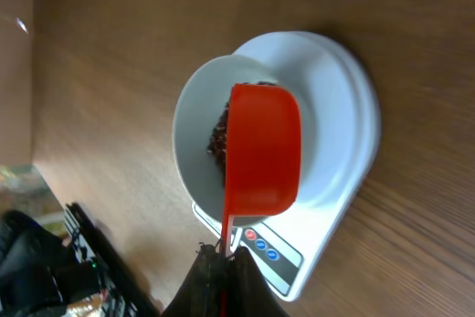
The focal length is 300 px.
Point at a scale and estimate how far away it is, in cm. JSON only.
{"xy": [319, 71], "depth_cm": 20.5}
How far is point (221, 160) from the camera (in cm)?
26.1
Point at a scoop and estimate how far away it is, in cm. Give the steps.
Position in the image: (262, 169)
Opposite edges: (225, 169), (298, 173)
Apparent span = √((298 − 225)² + (173 − 169)²) = 73 px
Physical span ≈ 2.5 cm
Distance from the camera = focal length × physical span ÷ apparent span = 300 × 2.5 ÷ 73 = 10.3 cm
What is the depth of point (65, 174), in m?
0.70
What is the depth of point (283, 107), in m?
0.10
